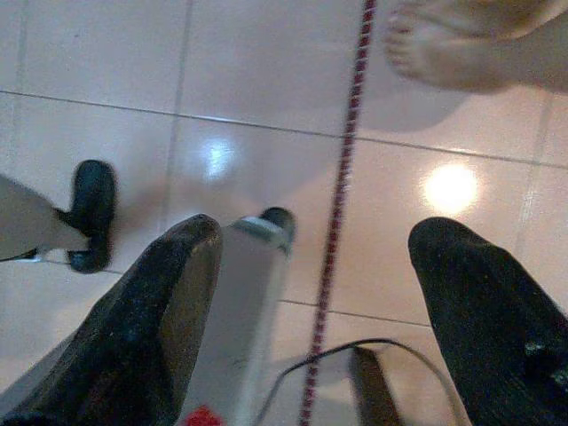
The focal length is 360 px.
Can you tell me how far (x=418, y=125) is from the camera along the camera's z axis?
596 mm

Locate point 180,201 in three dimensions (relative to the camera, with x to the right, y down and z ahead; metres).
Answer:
(-0.184, -0.015, 0.637)

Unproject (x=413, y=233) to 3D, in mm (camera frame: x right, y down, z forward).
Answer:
(38, 7, 104)

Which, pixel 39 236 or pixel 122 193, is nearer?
pixel 39 236

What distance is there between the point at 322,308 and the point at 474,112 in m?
0.420

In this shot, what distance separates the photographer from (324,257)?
0.620 meters

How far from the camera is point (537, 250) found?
601 millimetres

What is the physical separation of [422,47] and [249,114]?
29.1 centimetres

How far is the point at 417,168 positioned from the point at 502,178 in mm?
145

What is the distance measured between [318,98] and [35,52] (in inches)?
19.96

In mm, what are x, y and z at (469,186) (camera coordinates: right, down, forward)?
(315, -38, 600)

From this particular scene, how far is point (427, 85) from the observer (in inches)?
23.17

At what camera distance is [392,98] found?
59.4 centimetres

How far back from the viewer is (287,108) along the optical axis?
0.607 metres

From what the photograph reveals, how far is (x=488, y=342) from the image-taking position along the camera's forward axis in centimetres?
6.8

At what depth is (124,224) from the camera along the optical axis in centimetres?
65.0

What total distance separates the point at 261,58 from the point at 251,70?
26 mm

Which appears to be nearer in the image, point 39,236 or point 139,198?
point 39,236

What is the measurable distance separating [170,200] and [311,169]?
0.839 feet

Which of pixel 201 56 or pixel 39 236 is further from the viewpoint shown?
pixel 201 56

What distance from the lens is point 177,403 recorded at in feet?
0.226
